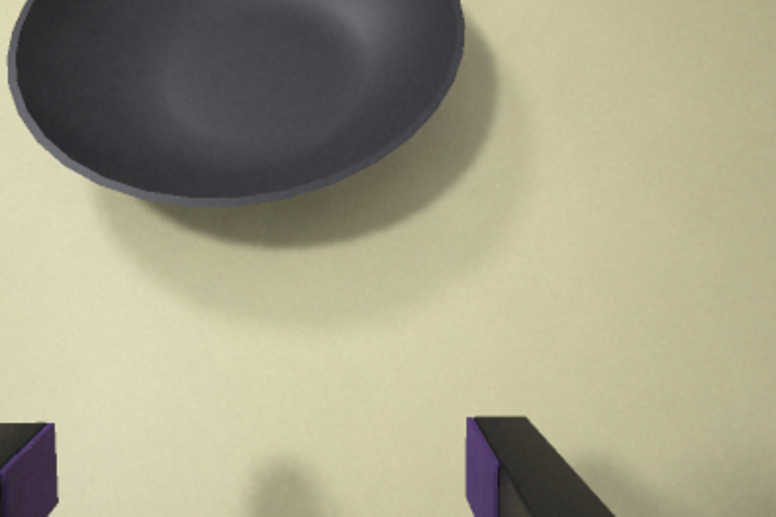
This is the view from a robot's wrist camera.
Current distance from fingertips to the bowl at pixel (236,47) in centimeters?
Approximately 19 cm
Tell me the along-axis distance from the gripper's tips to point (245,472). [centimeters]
Approximately 6 cm
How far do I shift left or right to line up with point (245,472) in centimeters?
Left 1 cm
